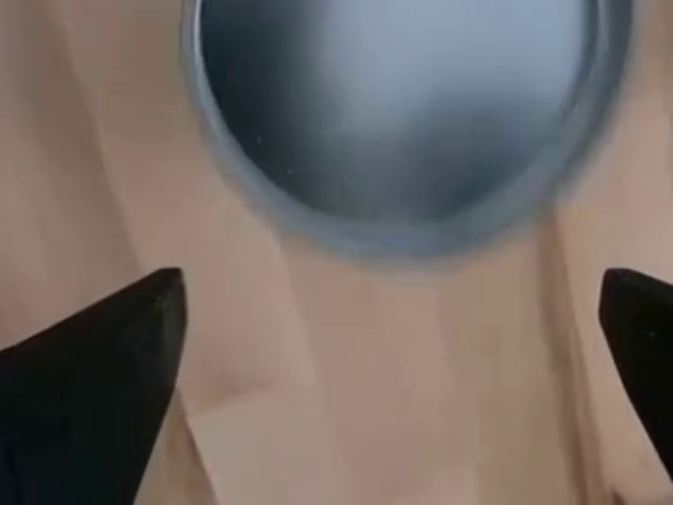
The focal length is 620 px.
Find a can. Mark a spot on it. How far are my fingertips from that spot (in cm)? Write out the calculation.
Where the fingertips would meet: at (405, 291), depth ≈ 10.9 cm
Can: at (410, 0), depth ≈ 8.0 cm
Forward = object depth − fingertip depth = 8.0 − 10.9 = -2.9 cm
Right of the fingertips ≈ -0.2 cm
Down from the fingertips ≈ -4.2 cm
Total distance = √(forward² + right² + down²) = √((-2.9)² + (-0.2)² + (-4.2)²) = 5.1 cm
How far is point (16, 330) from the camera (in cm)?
18.4
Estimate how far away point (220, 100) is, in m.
0.078
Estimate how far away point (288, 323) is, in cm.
20.0
